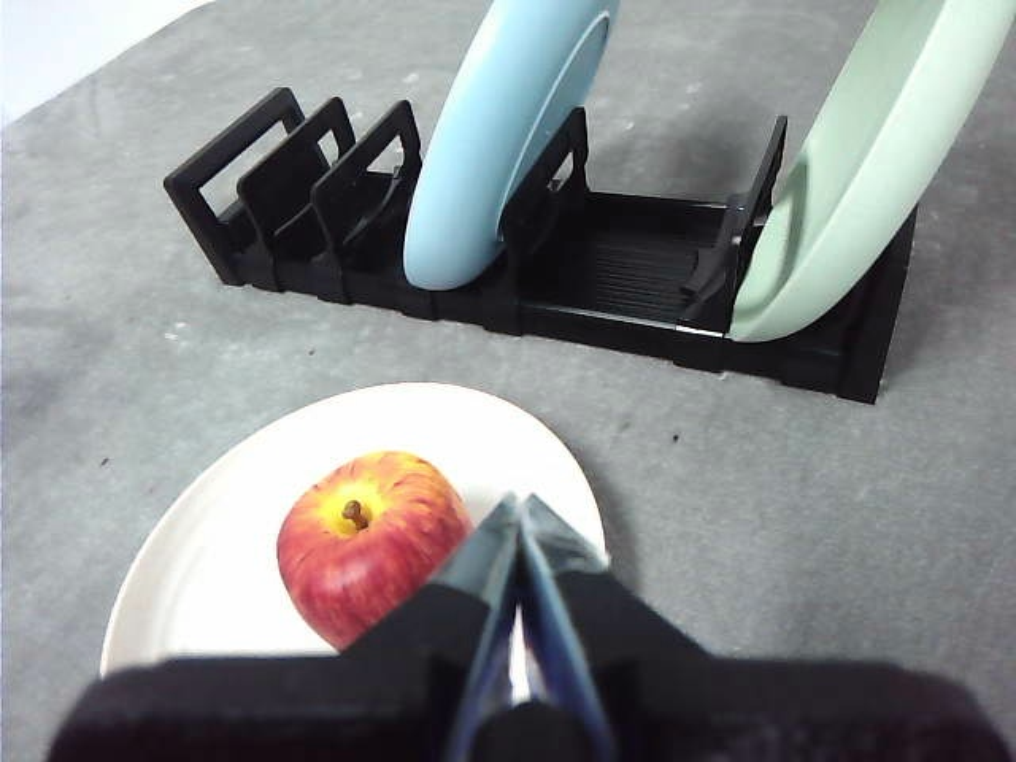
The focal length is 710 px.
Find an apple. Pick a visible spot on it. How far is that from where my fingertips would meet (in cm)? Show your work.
Where the fingertips would meet: pixel (519, 517), depth ≈ 13.4 cm
Apple: pixel (369, 532), depth ≈ 24.3 cm
Ahead = object depth - fingertip depth = 24.3 - 13.4 = 10.9 cm
Right of the fingertips ≈ -5.1 cm
Down from the fingertips ≈ 2.6 cm
Straight-line distance = sqrt(ahead^2 + right^2 + down^2) = sqrt(10.9^2 + (-5.1)^2 + 2.6^2) = 12.3 cm
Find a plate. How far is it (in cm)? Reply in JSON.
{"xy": [202, 594], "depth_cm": 30.4}
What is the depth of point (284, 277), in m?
0.446
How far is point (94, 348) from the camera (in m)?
0.449
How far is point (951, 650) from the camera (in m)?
0.246
